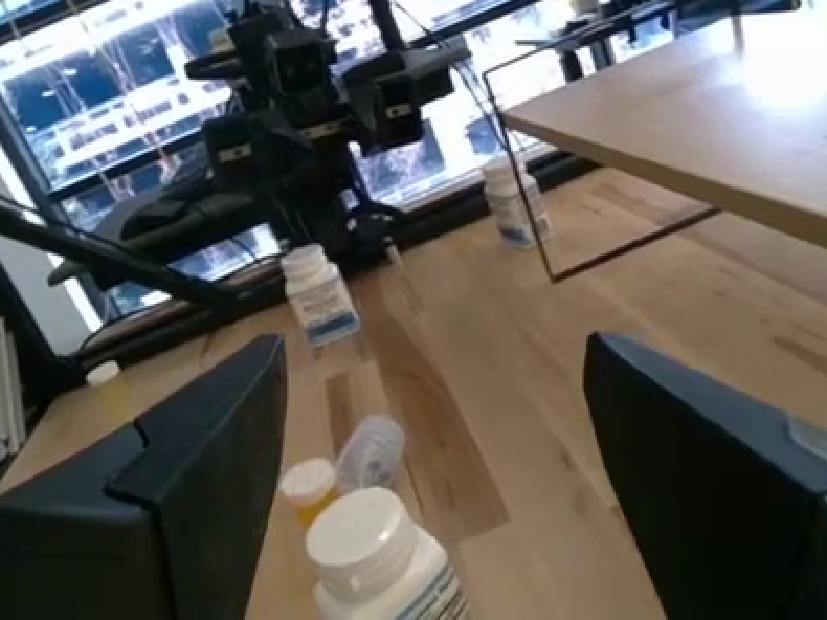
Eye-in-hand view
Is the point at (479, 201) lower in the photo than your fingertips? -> no
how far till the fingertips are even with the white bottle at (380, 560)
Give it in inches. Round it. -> 3 inches
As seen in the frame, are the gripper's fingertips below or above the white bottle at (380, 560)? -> above
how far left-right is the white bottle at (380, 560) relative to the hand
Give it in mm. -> 11 millimetres left
